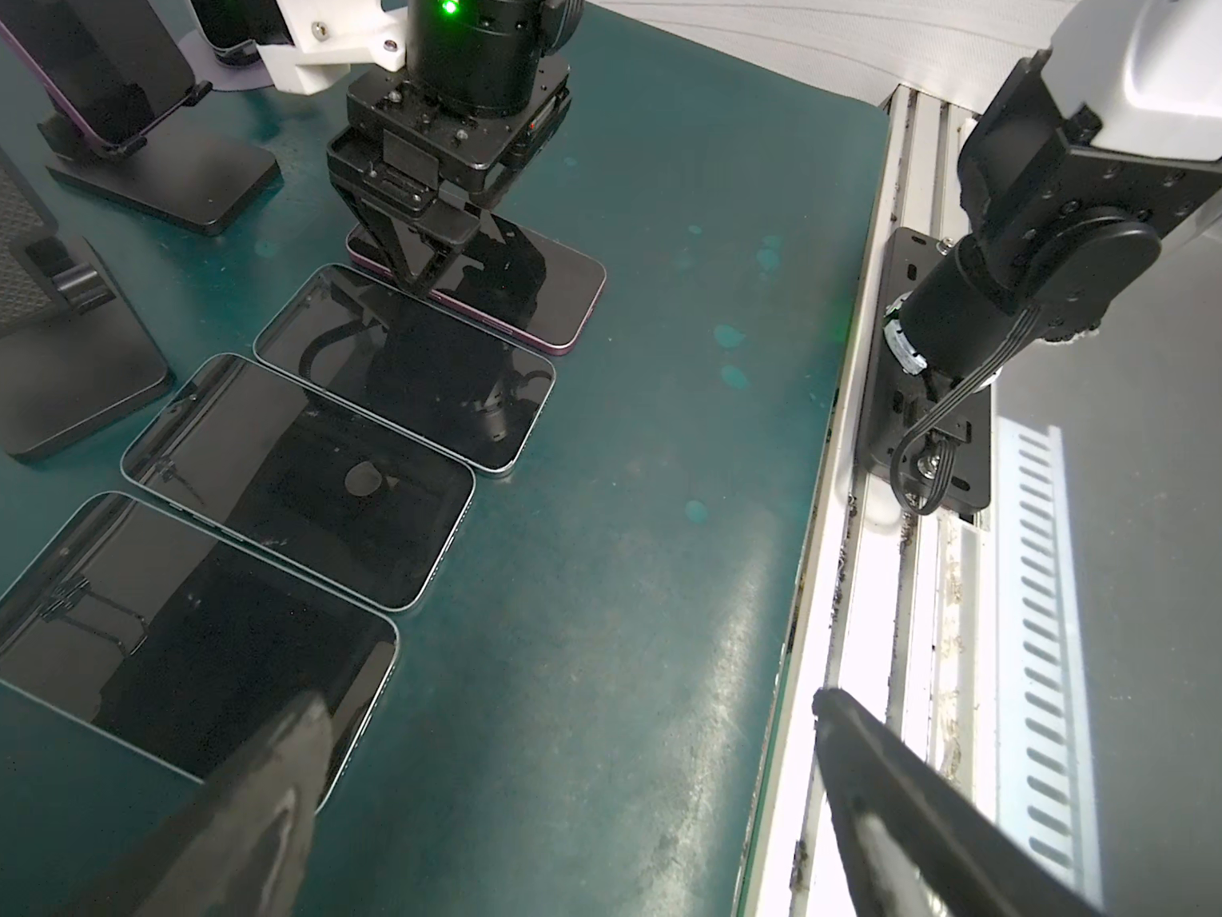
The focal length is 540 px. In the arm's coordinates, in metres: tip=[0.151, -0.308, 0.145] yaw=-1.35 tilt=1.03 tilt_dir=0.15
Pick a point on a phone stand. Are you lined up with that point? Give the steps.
Phone stand: pixel (182, 172)
Going straight down, the gripper lands at: (521, 754)
Error right in the picture ≈ -0.219 m
Error up in the picture ≈ 0.287 m
Picture right, in the arm's axes = (cos(yaw), sin(yaw)) = (cos(-1.35), sin(-1.35)) = (0.219, -0.976)
Picture up, in the arm's axes = (-sin(yaw), cos(yaw)) = (0.976, 0.219)
Move = error right × picture right + error up × picture up = -0.219 × (0.219, -0.976) + 0.287 × (0.976, 0.219) = (0.232, 0.277) m
New position = tip + move = (0.151, -0.308) + (0.232, 0.277) = (0.383, -0.031) m
Distance to move = √(0.232² + 0.277²) = 0.361 m
Lined up (within 0.02 m)? 0.361 ≥ 0.02, so no
